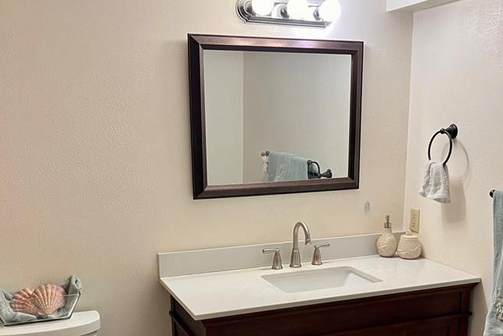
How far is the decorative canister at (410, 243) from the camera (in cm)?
293.6
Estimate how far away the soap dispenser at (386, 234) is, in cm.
295.3
